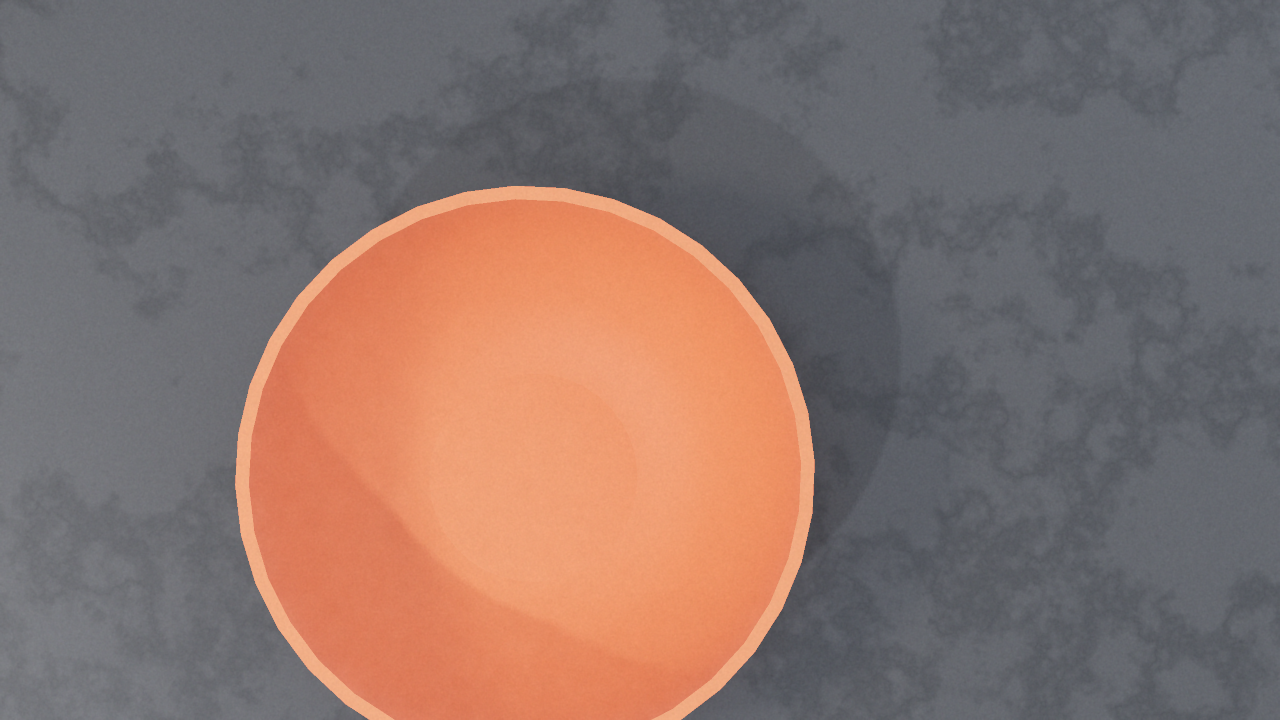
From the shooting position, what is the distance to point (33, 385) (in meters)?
0.613

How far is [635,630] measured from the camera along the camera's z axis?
0.597 meters

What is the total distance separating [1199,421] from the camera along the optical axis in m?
0.613

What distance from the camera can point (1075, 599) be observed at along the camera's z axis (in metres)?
0.610

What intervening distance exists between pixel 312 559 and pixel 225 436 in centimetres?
4.5

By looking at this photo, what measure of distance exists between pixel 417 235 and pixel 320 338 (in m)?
0.033

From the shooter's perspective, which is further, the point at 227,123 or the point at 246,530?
the point at 227,123

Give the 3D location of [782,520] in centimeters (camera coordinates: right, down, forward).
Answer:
(3.2, 3.6, 57.5)

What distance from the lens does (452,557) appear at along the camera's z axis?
60.6 cm

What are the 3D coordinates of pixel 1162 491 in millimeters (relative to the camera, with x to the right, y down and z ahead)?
(125, 32, 612)

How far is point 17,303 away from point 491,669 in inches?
5.71

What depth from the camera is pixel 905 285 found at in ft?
2.017

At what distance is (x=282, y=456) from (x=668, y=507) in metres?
0.092

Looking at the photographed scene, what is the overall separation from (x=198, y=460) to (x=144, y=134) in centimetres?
8.0

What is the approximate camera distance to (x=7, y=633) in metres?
0.609

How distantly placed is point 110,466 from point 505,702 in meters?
0.113

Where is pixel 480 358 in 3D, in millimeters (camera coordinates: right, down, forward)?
(-38, 0, 609)

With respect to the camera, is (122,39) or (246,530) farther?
(122,39)

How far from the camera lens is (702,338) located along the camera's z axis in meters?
0.592

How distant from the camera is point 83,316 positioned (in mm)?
614
